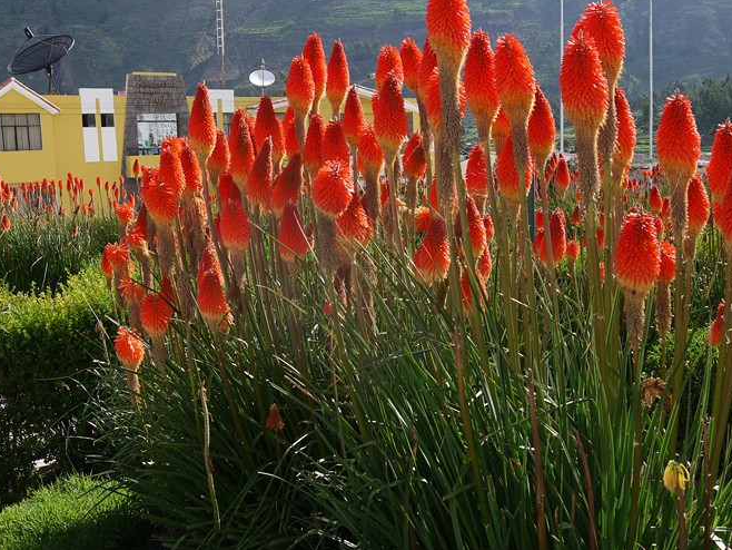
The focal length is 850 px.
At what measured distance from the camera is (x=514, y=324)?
2215mm

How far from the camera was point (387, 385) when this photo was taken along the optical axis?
7.55 feet

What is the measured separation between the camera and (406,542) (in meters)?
2.06

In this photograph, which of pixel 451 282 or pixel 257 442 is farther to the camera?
pixel 257 442

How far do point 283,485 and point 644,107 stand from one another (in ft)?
179

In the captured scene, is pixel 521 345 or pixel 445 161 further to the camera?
pixel 521 345

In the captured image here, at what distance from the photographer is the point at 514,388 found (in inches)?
87.9

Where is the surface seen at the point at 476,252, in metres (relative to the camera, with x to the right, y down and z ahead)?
(0.34, -0.07, 2.64)

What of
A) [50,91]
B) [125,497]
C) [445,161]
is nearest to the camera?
[445,161]

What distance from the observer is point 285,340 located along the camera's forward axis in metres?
3.14

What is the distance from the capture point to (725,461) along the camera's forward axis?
223 cm

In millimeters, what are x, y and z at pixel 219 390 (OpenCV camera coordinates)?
(-532, 418, 3086)

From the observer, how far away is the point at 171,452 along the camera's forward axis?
3.05 m

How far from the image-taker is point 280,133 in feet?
10.1

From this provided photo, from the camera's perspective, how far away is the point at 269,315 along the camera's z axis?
3002 mm

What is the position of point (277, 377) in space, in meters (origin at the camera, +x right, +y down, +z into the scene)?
(-0.31, 0.36, 2.98)

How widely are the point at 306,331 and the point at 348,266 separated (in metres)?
0.77

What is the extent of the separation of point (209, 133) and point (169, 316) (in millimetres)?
729

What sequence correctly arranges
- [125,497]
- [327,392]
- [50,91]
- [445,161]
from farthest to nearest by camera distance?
[50,91] → [125,497] → [327,392] → [445,161]

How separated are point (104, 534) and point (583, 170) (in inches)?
116

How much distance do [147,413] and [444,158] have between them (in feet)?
6.34

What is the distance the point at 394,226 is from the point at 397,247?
0.06 metres

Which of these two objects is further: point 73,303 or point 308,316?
point 73,303
